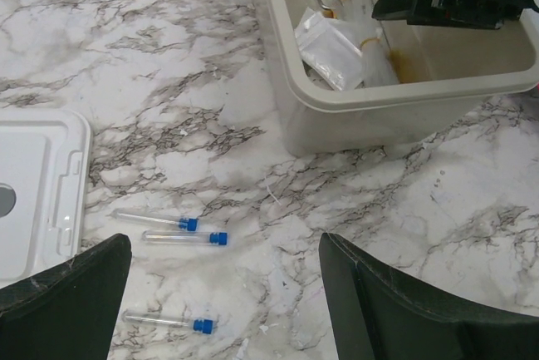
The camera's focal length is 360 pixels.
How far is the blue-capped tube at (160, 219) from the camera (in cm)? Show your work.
Actual size ≈ 8.6 cm
Edges: (113, 212), (197, 225)
Size in pixels = √((197 − 113)² + (225 − 212)²) = 85 px
Distance = focal length × actual size ÷ size in pixels = 360 × 8.6 ÷ 85 = 36.4 cm
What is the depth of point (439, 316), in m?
0.066
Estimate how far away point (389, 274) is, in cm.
9.8
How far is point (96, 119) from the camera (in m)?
0.400
